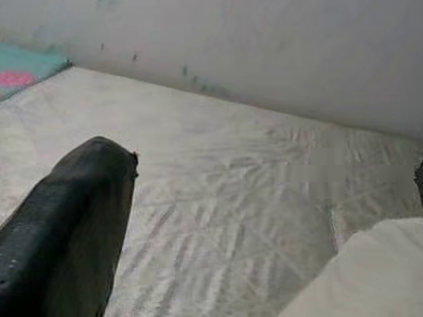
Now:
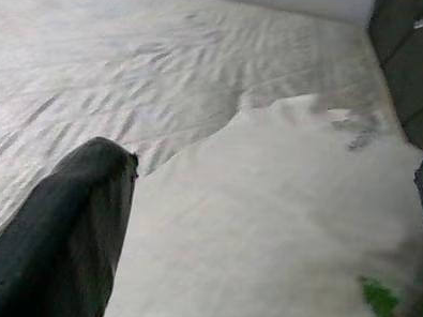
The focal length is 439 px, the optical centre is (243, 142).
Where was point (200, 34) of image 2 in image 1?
[283, 149]
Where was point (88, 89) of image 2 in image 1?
[197, 202]
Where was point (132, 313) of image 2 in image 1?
out of view
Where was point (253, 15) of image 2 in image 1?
[325, 131]
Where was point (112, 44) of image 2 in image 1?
[209, 158]
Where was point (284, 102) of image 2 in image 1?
[395, 224]
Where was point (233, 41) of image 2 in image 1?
[314, 156]
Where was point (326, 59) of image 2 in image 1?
[402, 175]
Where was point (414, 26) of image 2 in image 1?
out of view
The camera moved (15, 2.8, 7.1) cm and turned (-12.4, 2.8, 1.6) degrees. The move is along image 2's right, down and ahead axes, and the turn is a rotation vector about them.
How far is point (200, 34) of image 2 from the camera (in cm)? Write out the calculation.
Match in image 1: (283, 149)
Lens distortion: small
With the camera's turn undone = (283, 149) rotated by (12.4, -2.8, -1.6) degrees = (261, 52)
Disparity in x = 261 - 200 = 61 px
Pixels from centre = 261 - 243 = 18 px
Depth = (focal length * move right - pixels from centre * move ahead) / disparity = (439 * 15 - 18 * 7.1) / 61 = (6585 - 127.8) / 61 = 6457.2 / 61 = 105.9 cm
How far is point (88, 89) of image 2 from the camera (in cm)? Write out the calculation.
Match in image 1: (197, 202)
Lens distortion: small
With the camera's turn undone = (197, 202) rotated by (12.4, -2.8, -1.6) degrees = (176, 108)
Disparity in x = 176 - 88 = 88 px
Pixels from centre = 176 - 243 = -67 px
Depth = (focal length * move right - pixels from centre * move ahead) / disparity = (439 * 15 - (-67) * 7.1) / 88 = (6585 - (-475.7)) / 88 = 7060.7 / 88 = 80.2 cm
